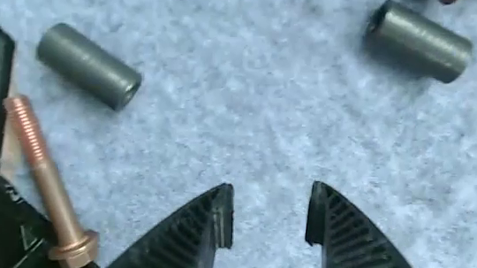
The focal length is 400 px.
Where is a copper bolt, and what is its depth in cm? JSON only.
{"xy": [74, 252], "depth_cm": 16.5}
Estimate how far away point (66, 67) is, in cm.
14.3
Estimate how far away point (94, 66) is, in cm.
14.3
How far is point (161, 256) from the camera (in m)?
0.094
